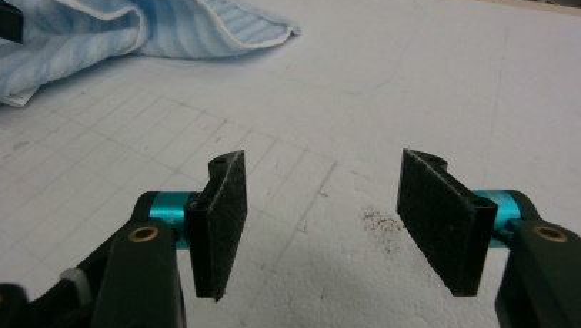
### Range to the spot at (551, 26)? Measure in cm.
around 26.5 centimetres

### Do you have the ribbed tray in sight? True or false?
false

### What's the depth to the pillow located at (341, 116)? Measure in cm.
not in view

### What's the range from the camera to the towel located at (133, 26)? Measure in cm.
around 25.0 centimetres

